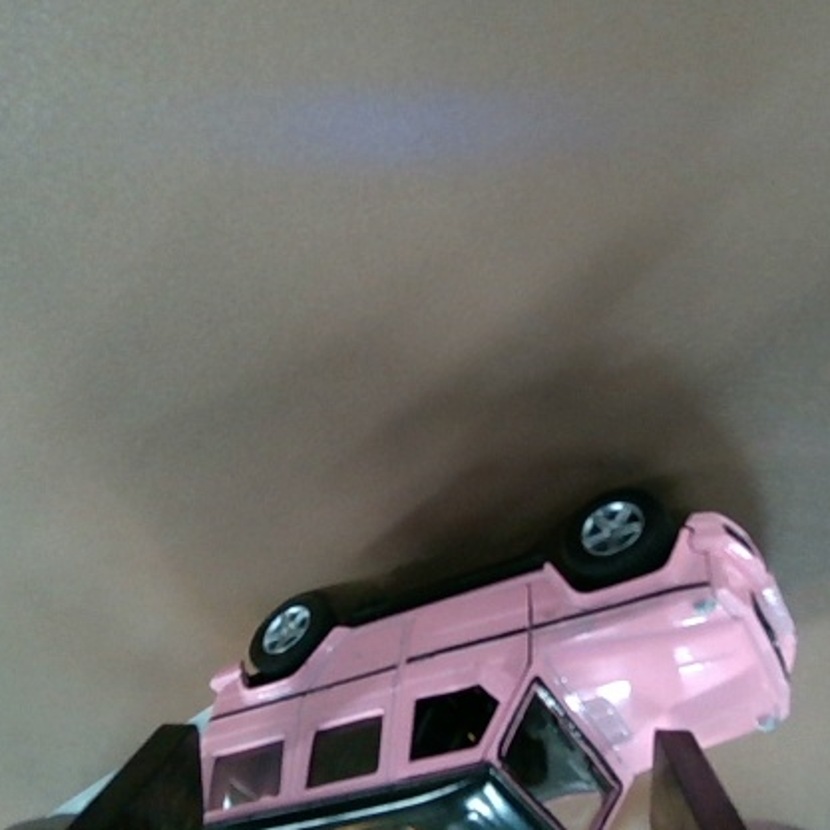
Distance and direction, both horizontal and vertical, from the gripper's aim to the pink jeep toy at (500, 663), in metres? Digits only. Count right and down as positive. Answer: +0.014, -0.024
